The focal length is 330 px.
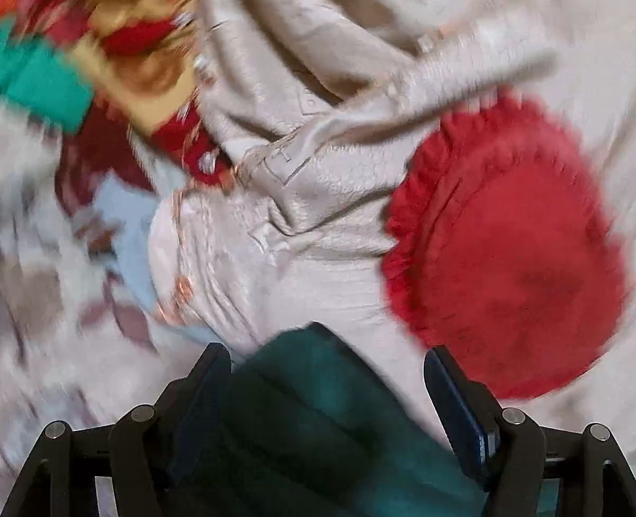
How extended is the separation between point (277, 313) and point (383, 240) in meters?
0.148

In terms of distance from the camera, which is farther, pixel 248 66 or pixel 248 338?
pixel 248 66

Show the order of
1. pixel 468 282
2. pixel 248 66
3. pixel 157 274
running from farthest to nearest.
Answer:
pixel 248 66
pixel 468 282
pixel 157 274

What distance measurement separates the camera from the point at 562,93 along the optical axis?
36.2 cm

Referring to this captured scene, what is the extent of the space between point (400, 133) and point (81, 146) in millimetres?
380

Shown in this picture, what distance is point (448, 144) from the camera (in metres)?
0.325

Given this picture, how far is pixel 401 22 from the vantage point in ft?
1.133

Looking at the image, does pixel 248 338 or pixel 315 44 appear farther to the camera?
pixel 315 44

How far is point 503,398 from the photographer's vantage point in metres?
0.428

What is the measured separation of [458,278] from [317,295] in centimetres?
15.8

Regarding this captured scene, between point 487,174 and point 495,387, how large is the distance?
312 mm

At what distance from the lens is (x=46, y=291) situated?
0.220 m

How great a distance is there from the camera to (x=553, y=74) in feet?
1.195

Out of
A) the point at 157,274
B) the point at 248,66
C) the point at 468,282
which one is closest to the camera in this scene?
the point at 157,274

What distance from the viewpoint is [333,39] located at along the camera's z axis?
13.16 inches

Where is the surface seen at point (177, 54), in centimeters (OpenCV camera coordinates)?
(-21.5, -31.2, 39.5)

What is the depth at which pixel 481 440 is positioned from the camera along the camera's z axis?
0.063 meters

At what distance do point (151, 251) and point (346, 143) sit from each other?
237 millimetres

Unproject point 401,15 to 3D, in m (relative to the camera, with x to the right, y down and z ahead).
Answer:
(0.109, -0.328, 0.341)

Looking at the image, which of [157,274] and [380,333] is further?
[380,333]

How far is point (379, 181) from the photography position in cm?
36.9

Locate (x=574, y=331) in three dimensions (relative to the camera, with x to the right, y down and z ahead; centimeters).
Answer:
(34.8, 9.6, 33.7)

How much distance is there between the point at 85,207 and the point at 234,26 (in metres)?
0.308
